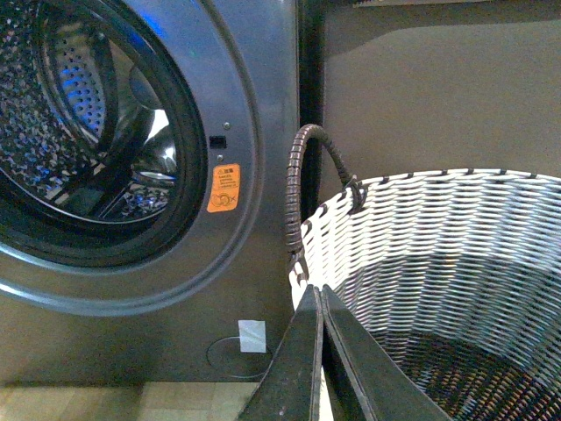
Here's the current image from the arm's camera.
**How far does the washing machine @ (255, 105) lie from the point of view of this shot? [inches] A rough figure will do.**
Looks like 14 in.

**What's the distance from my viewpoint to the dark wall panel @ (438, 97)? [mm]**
Close to 374 mm.

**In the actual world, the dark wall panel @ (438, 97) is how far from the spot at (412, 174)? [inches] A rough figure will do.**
Around 3 in, point to point.

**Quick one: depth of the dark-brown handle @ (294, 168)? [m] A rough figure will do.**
Roughly 0.26 m from the viewpoint.

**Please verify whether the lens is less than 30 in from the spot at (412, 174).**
yes

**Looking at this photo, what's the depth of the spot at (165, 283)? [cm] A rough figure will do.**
The spot at (165, 283) sits about 50 cm away.

